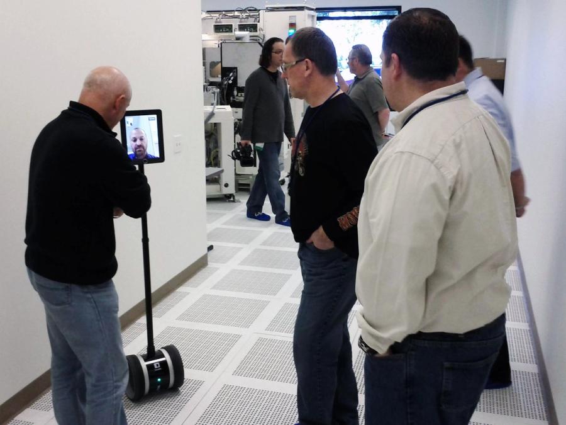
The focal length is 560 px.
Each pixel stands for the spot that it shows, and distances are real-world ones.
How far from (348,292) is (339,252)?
0.50 feet

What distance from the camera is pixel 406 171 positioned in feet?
3.77

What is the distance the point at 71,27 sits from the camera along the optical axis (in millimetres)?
2648

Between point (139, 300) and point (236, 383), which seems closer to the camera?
point (236, 383)

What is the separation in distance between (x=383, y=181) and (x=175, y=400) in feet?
5.92

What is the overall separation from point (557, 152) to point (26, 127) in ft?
8.16

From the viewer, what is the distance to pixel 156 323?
3330 millimetres

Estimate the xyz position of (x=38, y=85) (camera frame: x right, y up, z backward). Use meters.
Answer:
(-1.07, 0.56, -2.44)

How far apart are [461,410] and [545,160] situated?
2242 mm

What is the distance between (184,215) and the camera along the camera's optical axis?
3.93m

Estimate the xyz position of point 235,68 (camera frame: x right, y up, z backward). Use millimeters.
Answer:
(-607, 1833, -7102)

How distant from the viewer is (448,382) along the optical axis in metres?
1.26

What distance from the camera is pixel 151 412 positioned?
2.48 m

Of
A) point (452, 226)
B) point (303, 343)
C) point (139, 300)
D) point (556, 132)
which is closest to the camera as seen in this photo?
point (452, 226)

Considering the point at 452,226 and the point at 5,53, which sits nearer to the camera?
the point at 452,226

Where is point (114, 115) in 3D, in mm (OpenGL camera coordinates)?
(-560, 321, -1843)

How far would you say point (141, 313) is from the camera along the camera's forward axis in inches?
135

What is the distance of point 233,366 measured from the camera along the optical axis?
285 centimetres

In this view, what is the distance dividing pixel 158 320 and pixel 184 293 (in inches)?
17.1

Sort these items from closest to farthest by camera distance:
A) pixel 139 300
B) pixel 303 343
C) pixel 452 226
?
pixel 452 226, pixel 303 343, pixel 139 300

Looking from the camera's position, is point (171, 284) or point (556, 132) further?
point (171, 284)

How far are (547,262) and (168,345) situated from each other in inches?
77.1

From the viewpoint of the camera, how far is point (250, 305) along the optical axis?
3.62 metres
